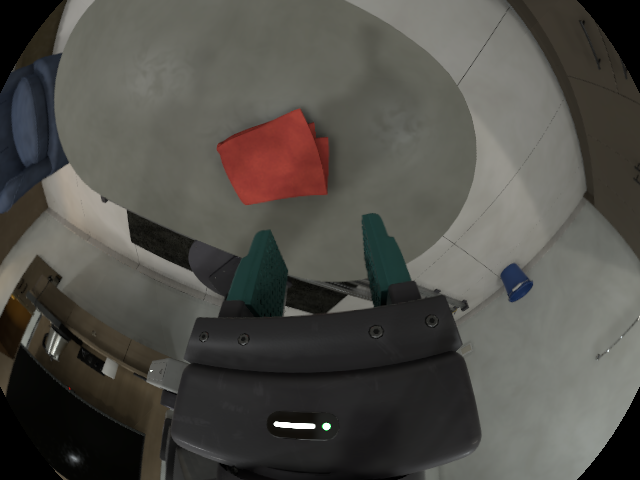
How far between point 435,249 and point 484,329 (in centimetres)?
118.9

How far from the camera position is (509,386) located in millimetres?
914

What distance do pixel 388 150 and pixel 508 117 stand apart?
0.908 meters

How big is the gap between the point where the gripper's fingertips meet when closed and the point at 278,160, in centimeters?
18.3

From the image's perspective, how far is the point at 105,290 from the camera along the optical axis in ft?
2.973

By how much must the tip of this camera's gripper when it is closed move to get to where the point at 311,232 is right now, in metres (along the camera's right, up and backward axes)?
(-0.015, 0.017, -0.239)

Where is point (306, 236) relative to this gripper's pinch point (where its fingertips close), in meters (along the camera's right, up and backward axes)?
(-0.025, 0.010, -0.245)

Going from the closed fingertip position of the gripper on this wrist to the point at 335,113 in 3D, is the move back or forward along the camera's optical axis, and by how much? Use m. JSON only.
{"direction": "forward", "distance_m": 0.113}

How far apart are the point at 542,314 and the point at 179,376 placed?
2.201 meters

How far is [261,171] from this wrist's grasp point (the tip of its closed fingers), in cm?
19.3

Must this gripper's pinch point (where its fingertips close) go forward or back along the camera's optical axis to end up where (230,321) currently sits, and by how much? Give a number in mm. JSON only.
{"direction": "back", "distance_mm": 62}

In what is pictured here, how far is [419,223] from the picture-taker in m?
0.358

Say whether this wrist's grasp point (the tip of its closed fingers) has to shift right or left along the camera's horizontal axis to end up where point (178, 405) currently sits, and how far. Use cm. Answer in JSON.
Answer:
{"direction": "left", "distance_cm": 4.7}

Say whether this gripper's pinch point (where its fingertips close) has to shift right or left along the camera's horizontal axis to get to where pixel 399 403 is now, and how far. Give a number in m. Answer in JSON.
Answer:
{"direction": "right", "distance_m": 0.019}

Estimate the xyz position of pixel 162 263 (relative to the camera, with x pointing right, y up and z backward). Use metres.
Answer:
(-1.089, -0.162, -1.179)

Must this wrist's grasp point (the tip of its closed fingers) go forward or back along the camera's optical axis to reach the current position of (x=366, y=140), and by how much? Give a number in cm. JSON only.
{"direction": "forward", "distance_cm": 13.6}

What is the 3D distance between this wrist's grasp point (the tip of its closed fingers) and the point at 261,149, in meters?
0.191

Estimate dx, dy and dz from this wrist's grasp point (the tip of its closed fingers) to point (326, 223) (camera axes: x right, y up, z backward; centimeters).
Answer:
(1.0, 3.1, -22.7)

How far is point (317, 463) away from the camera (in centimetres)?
3.1

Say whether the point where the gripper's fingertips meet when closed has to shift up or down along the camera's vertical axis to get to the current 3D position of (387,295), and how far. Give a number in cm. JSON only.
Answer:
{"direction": "down", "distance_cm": 1.8}
